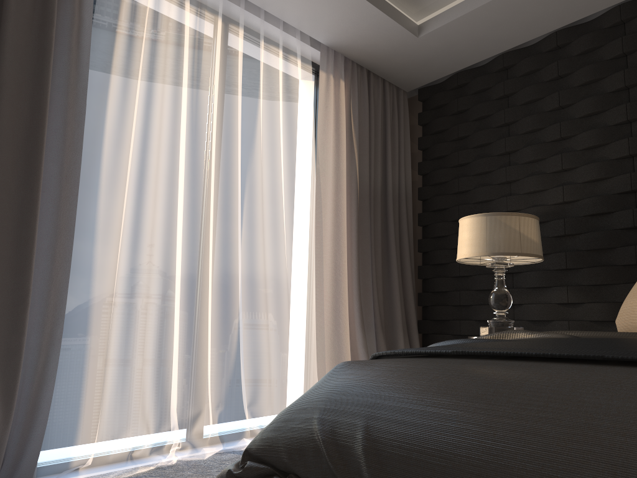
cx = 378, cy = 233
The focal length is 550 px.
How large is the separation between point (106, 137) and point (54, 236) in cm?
55

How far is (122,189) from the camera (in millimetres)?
2481

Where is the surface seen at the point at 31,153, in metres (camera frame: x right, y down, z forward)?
(-1.35, -0.31, 2.12)

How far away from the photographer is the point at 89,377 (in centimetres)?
231

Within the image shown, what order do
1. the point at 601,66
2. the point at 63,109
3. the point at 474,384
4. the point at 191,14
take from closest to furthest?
1. the point at 474,384
2. the point at 63,109
3. the point at 191,14
4. the point at 601,66

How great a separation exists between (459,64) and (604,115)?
117cm

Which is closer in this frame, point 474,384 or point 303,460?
point 474,384

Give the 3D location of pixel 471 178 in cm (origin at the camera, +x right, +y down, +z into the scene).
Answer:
(65, -38, 382)

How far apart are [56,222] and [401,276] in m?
2.39

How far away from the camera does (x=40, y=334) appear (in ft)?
6.86

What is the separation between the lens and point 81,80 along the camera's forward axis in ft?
7.79

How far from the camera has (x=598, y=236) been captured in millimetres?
3064

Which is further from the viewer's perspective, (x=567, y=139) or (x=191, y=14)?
(x=567, y=139)

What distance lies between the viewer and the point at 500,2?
315 cm

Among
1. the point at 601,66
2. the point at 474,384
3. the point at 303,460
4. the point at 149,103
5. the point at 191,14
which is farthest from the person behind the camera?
the point at 601,66

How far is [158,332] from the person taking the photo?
2.59 metres

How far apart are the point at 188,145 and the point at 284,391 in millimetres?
1479

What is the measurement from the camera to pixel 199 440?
105 inches

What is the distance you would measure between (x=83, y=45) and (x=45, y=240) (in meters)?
0.89

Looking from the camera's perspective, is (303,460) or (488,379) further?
(303,460)

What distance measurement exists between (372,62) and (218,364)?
7.57ft

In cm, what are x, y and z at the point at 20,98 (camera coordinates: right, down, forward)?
(-140, -53, 215)

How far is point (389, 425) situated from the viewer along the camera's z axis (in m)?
1.09
